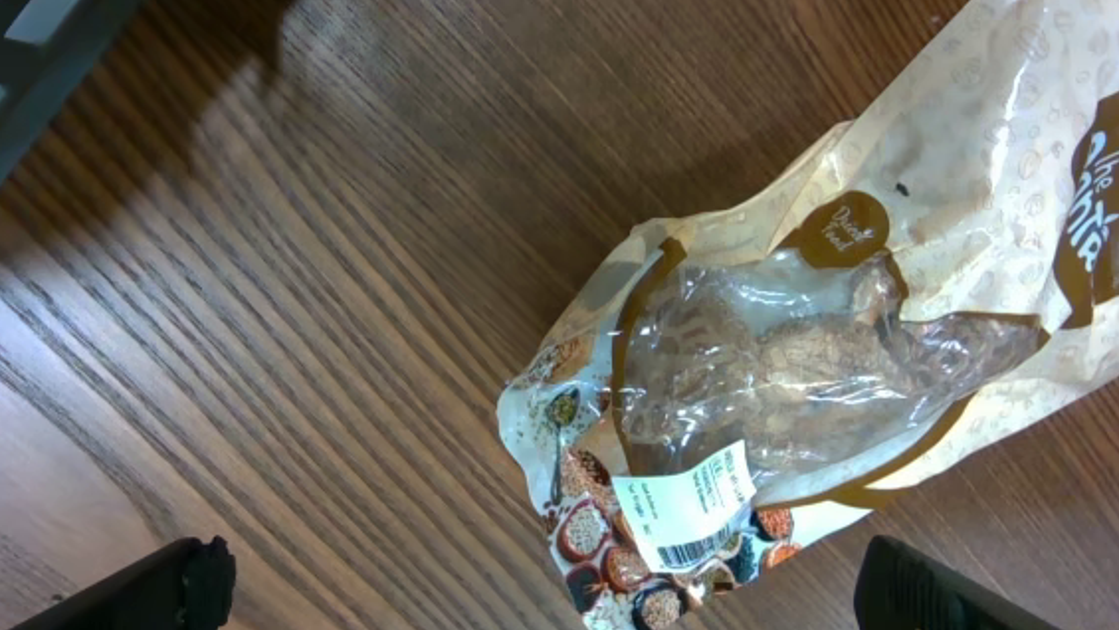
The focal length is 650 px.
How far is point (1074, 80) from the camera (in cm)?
14.5
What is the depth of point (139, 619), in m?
0.08
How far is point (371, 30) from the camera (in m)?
0.17
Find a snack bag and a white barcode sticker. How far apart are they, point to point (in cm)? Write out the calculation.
Snack bag: pixel (816, 335), depth ≈ 16.7 cm
White barcode sticker: pixel (680, 506), depth ≈ 18.1 cm
Offset across the image ≈ 5.8 cm
Depth offset = 18.1 − 16.7 = 1.4 cm
Distance = √(offset across the image² + depth offset²) = √(5.8² + 1.4²) = 6.0 cm
